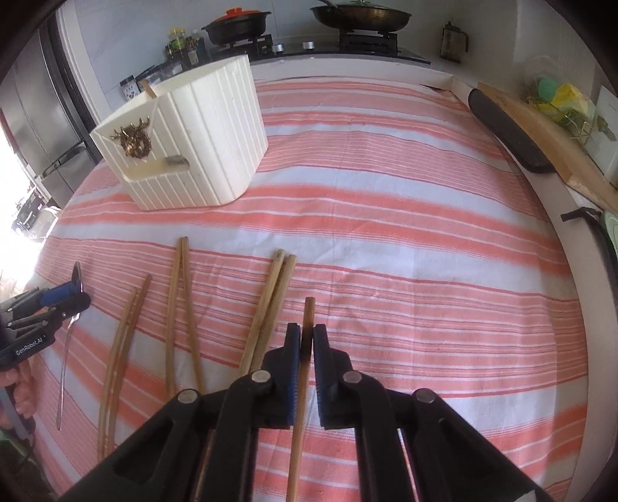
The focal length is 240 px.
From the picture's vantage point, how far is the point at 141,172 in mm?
181

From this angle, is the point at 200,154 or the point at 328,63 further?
the point at 328,63

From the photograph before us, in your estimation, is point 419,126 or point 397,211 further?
point 419,126

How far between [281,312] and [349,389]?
0.094 meters

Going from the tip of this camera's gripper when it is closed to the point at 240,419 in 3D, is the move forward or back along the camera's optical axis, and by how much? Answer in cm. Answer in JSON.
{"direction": "back", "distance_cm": 7.6}

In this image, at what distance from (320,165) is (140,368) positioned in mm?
248

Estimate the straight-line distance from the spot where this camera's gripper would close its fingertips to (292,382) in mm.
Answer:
58

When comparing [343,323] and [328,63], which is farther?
[328,63]

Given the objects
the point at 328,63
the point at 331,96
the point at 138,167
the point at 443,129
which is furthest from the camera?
the point at 328,63

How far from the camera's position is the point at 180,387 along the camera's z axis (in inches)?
5.23

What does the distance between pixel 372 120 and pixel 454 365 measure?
309mm

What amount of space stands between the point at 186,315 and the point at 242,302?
4.6cm

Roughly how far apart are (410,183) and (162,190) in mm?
247

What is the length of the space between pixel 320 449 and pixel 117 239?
29.1 cm

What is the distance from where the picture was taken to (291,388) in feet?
0.228

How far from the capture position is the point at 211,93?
0.133 metres

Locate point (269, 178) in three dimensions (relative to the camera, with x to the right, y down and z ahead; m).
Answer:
(-0.036, -0.089, 0.226)

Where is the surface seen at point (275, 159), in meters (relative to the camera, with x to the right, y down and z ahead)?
(-0.032, -0.119, 0.244)

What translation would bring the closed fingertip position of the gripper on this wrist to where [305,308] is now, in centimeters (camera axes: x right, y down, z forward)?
(-0.1, -1.1, 1.2)

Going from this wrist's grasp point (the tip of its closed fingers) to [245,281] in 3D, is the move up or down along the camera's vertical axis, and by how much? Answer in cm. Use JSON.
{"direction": "up", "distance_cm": 2.6}

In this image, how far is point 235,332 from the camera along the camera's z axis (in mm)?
152

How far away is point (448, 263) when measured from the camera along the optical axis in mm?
159

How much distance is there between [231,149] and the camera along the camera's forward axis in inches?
7.20

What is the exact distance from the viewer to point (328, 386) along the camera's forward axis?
0.070 metres

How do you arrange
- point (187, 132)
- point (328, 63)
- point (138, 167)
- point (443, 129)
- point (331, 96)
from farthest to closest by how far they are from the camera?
1. point (328, 63)
2. point (331, 96)
3. point (443, 129)
4. point (138, 167)
5. point (187, 132)

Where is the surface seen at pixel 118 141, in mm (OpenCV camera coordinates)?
(-171, -116, 144)

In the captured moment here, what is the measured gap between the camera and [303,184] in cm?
21.3
